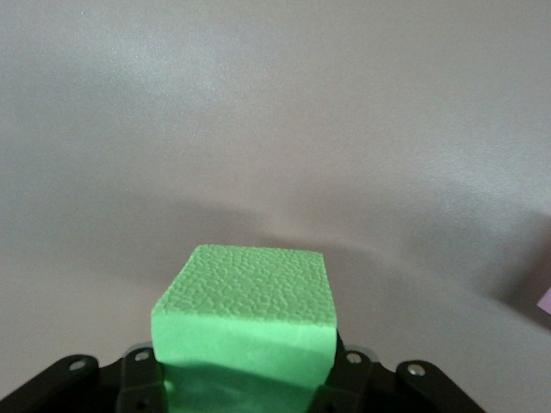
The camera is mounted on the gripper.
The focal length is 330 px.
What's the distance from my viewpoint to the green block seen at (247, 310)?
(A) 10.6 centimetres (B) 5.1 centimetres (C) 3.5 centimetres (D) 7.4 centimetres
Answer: A
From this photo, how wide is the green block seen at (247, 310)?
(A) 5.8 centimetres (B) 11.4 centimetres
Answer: A
